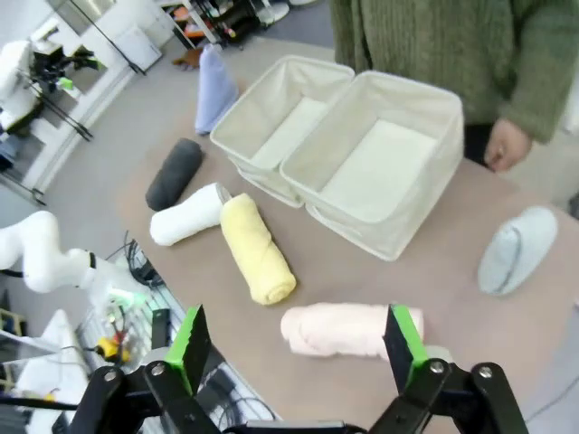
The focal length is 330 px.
Calculate the distance from the pink roll located at (348, 328) to the surface at (346, 366). Roughly is fine. Tell me briefly.
0.10 meters or so.
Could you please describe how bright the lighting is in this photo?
The scene is brightly lit, with some pale areas looking washed out.
i need the depth for the pink roll located at (348, 328)
Roughly is fine. Tell me briefly.
About 0.46 meters from the camera.
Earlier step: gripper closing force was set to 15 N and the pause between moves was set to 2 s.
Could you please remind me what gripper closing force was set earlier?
15 N
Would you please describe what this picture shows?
A gripper with black and green fingers is over a brown table holding several rolled cloths and two cream fabric bins, with a person in a green sweater standing on the far side and a white robot arm at the left.
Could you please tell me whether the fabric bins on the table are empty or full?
Both fabric bins are open at the top and empty.
